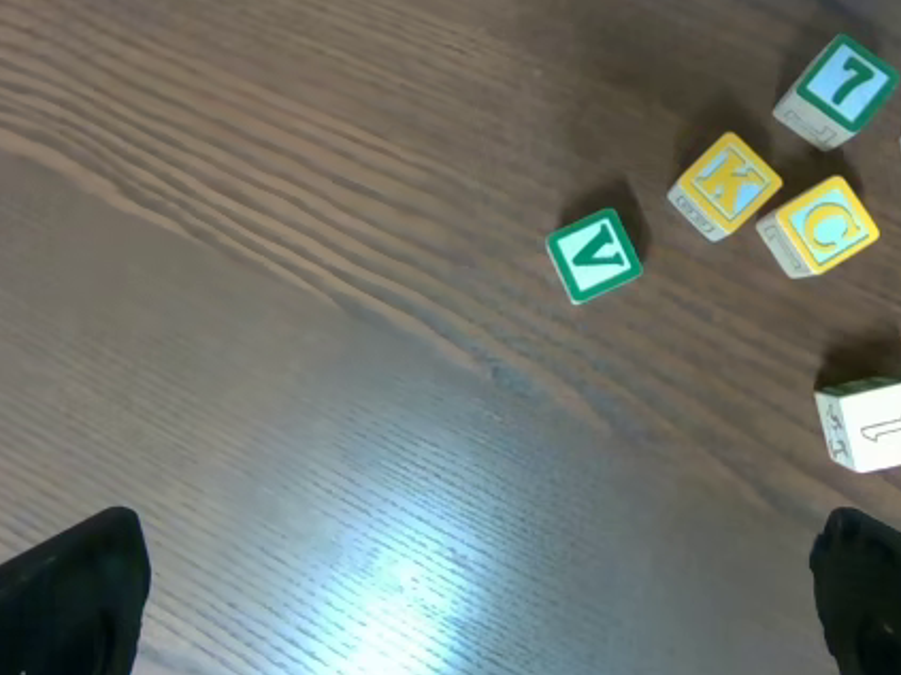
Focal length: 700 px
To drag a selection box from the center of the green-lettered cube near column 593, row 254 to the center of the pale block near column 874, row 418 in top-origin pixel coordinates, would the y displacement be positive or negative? positive
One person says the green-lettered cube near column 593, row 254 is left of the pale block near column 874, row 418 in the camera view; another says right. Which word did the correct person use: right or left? left
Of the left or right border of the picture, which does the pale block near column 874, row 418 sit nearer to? right
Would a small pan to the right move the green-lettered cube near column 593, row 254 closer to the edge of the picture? no
